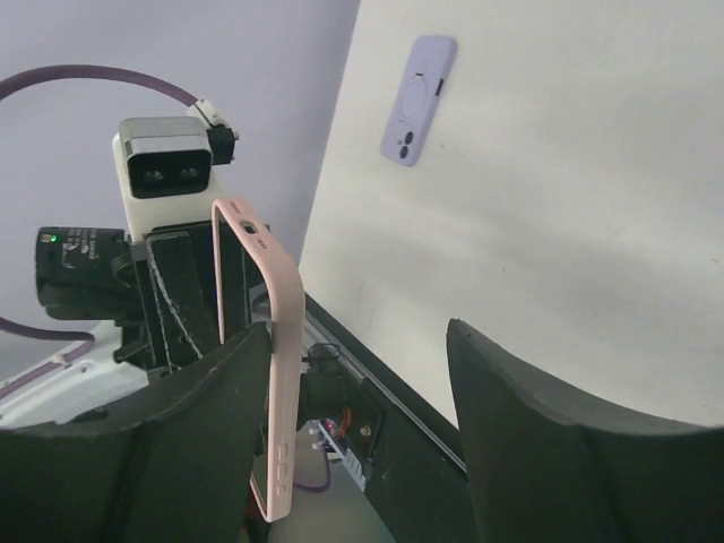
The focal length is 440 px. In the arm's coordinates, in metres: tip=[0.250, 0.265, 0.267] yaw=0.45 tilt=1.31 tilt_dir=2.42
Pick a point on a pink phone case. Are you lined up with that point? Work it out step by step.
Pink phone case: pixel (277, 268)
Where the gripper would land, going straight down: (682, 349)
Error right in the image ≈ -0.008 m
Error up in the image ≈ 0.020 m
Image right, in the arm's axes = (cos(yaw), sin(yaw)) = (cos(0.45), sin(0.45)) = (0.900, 0.435)
Image up, in the arm's axes = (-sin(yaw), cos(yaw)) = (-0.435, 0.900)
Move = error right × image right + error up × image up = -0.008 × (0.900, 0.435) + 0.020 × (-0.435, 0.900) = (-0.016, 0.015) m
Target = tip + move = (0.250, 0.265) + (-0.016, 0.015) = (0.234, 0.280) m
Distance to move = √((-0.016)² + 0.015²) = 0.022 m
Lined up (within 0.02 m)? 0.022 ≥ 0.02, so no
